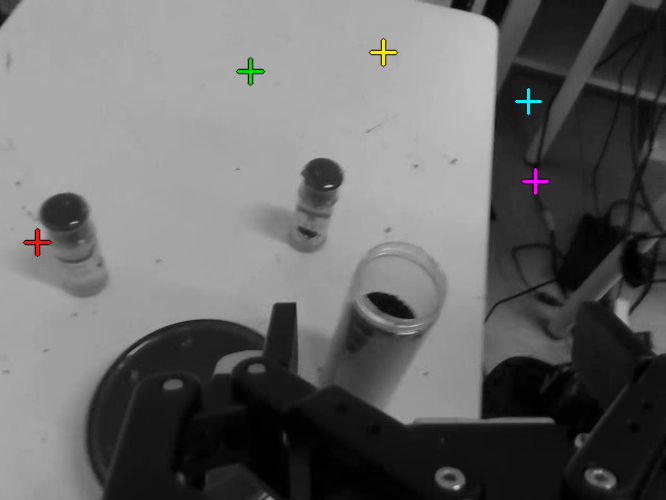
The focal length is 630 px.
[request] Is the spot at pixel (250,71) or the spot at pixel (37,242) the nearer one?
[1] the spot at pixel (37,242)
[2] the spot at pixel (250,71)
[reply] [1] the spot at pixel (37,242)
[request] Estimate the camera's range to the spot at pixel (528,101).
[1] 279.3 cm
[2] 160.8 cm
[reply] [2] 160.8 cm
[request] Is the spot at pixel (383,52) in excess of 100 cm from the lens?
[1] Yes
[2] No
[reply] [2] No
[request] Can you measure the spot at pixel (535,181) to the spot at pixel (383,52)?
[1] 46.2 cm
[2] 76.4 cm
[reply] [2] 76.4 cm
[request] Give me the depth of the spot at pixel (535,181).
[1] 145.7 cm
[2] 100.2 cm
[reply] [1] 145.7 cm
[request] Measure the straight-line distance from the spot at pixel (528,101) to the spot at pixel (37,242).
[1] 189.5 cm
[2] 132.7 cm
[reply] [2] 132.7 cm
